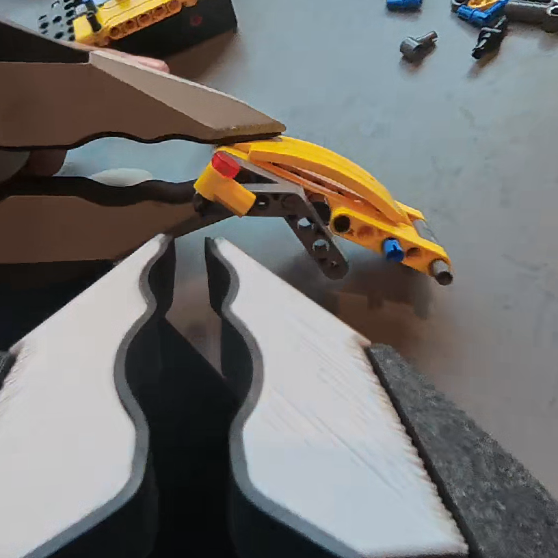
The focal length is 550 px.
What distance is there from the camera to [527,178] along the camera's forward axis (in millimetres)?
219

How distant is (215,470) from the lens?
0.596 ft

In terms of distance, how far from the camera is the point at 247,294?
0.11 m

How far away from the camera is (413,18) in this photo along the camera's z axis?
0.910ft
